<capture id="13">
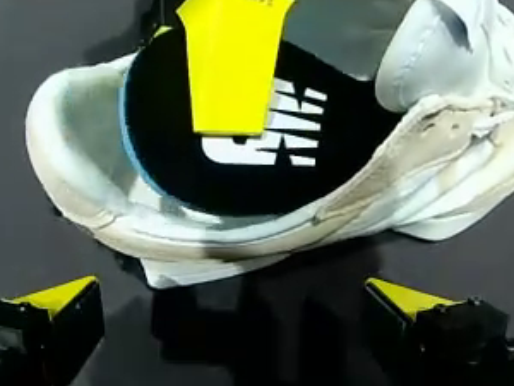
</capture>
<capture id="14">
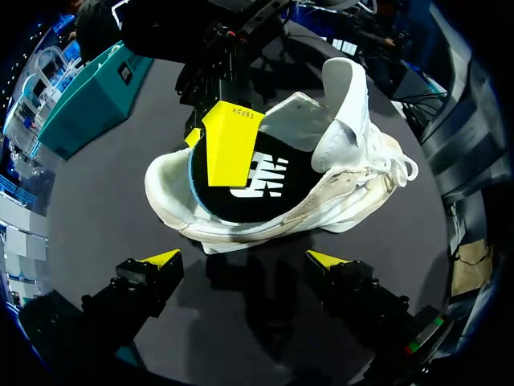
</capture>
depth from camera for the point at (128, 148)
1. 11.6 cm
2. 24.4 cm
2.
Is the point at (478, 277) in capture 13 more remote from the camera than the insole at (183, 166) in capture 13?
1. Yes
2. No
1.
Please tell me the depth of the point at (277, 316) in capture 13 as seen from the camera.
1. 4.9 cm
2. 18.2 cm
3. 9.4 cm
2.
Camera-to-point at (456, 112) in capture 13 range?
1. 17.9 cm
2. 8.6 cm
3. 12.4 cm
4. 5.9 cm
2.
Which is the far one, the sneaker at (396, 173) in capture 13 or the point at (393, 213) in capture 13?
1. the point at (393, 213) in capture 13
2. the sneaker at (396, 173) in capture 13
1.
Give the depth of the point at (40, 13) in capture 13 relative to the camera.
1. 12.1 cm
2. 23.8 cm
2.
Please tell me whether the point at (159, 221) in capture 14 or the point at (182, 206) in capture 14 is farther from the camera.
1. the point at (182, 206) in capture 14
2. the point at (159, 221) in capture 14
2.
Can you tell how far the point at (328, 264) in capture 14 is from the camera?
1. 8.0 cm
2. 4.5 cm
1.
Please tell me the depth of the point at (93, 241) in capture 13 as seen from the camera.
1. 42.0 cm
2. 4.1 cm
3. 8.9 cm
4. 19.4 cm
4.
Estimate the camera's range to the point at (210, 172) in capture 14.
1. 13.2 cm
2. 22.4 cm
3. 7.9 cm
3.
